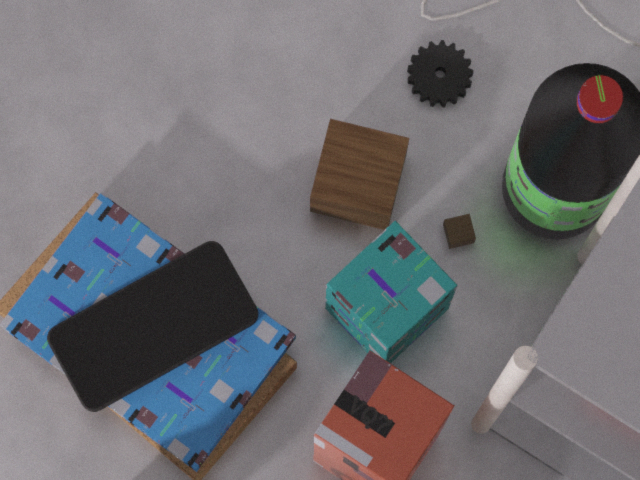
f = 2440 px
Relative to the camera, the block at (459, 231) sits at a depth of 2.0 m.
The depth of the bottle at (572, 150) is 1.7 m.
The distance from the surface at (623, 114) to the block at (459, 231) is 0.3 m.
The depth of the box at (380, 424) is 1.7 m.
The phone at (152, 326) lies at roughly 1.9 m from the camera.
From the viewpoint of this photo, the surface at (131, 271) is 1.9 m away.
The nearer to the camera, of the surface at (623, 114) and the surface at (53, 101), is the surface at (623, 114).
